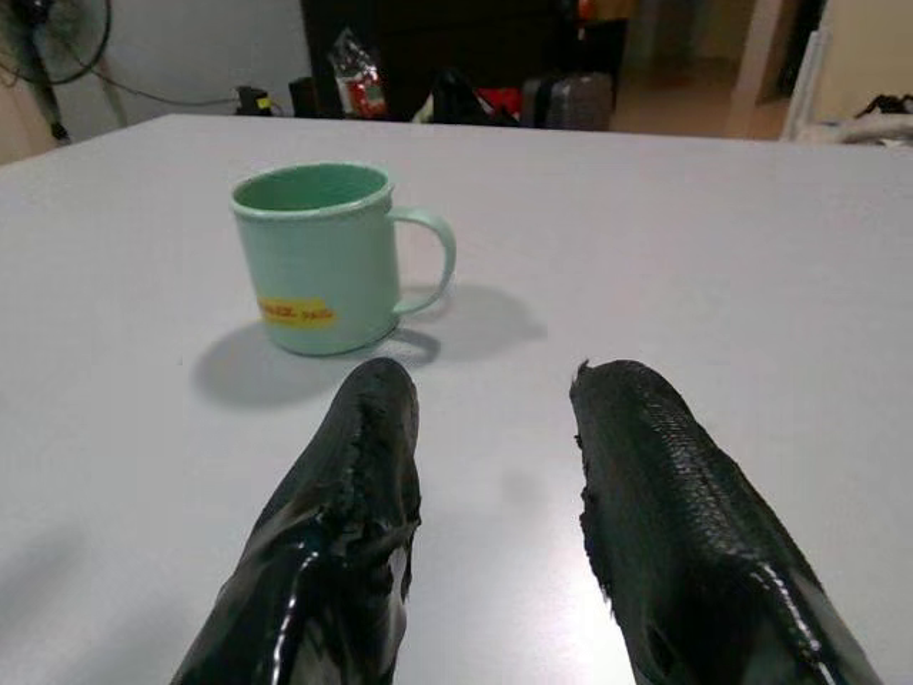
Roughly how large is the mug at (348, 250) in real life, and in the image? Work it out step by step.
Physical size ≈ 9.4 cm
Opposite edges: (251, 277), (445, 224)
Size in the image = √((445 − 251)² + (277 − 224)²) = 201 px
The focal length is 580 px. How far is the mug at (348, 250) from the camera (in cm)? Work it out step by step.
Depth = focal length × physical size / size in the image = 580 × 9.4 / 201 = 27.1 cm
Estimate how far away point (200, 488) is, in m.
0.23
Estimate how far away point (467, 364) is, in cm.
28.4
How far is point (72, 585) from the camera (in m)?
0.20
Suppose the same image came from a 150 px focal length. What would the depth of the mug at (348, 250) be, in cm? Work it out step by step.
Depth = focal length × physical size / size in the image = 150 × 9.4 / 201 = 7.0 cm
